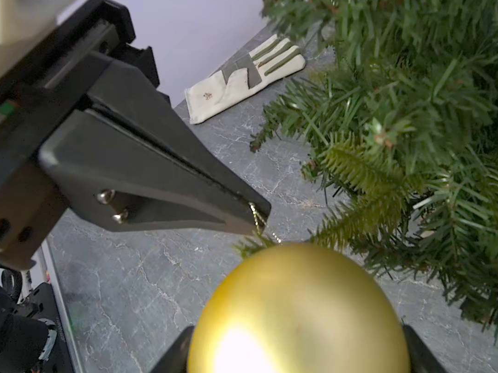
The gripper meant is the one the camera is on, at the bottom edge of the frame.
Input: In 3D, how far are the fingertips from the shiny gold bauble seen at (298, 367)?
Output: 3 cm.
